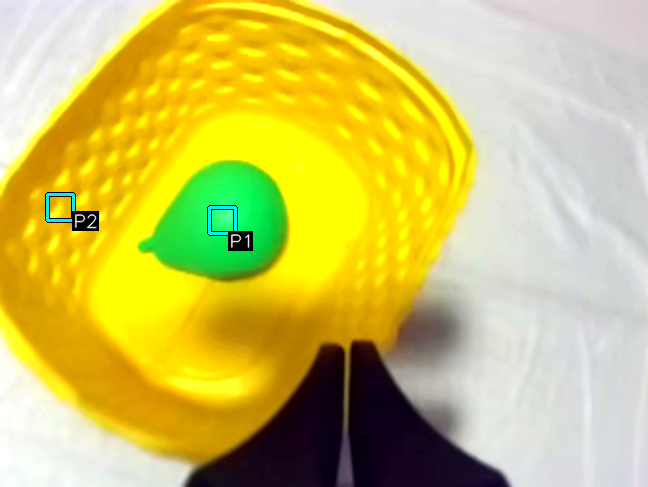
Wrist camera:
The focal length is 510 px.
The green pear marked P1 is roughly 0.066 m across.
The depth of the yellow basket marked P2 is 0.215 m.
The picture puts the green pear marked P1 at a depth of 0.256 m.
